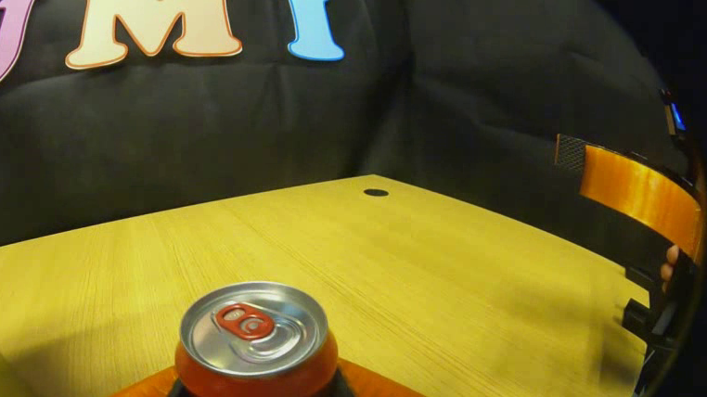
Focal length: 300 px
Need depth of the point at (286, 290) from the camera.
10.9 centimeters.
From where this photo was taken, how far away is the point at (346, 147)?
77.7 centimeters.
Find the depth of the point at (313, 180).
72.8 centimeters.
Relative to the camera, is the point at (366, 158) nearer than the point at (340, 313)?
No.
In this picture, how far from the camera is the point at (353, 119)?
76.7 centimeters.
